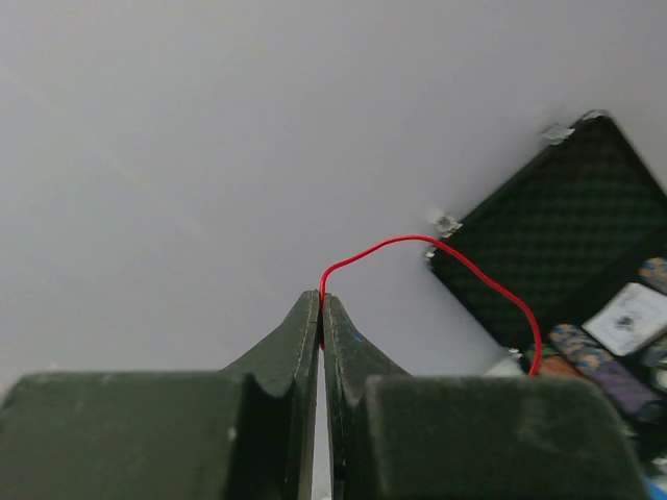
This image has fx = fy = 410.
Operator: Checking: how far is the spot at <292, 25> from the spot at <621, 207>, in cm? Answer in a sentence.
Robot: A straight line from the spot at <292, 25> to the spot at <621, 207> would be 49.6 cm long.
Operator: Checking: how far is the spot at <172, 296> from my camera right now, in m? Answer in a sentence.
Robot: The camera sees the spot at <172, 296> at a depth of 0.575 m.
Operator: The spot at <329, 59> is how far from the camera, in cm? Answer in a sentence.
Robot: Relative to the camera, the spot at <329, 59> sits at a depth of 48.4 cm.
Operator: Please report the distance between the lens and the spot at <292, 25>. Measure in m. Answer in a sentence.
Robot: The spot at <292, 25> sits 0.463 m from the camera.
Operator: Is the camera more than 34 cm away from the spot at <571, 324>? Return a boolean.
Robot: True
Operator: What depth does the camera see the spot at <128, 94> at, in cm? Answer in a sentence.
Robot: Along the camera's viewing axis, the spot at <128, 94> is 46.8 cm out.
